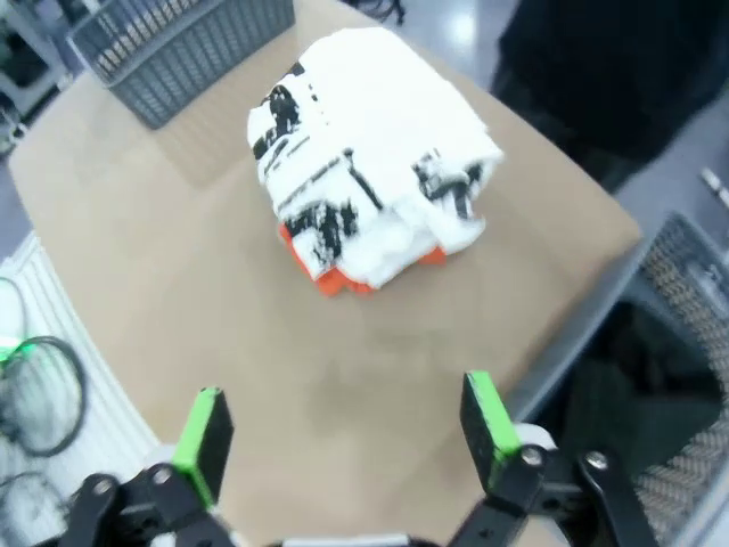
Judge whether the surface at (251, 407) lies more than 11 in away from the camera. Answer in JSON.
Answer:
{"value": true}
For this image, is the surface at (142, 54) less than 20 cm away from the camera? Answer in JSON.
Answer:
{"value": false}
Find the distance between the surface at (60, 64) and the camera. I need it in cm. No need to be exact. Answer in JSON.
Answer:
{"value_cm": 154}
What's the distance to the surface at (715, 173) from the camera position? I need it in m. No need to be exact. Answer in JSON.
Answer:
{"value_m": 1.35}
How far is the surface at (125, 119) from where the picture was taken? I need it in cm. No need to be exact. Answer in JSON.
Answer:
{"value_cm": 53}
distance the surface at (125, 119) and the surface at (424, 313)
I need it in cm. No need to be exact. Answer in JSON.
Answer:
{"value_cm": 52}
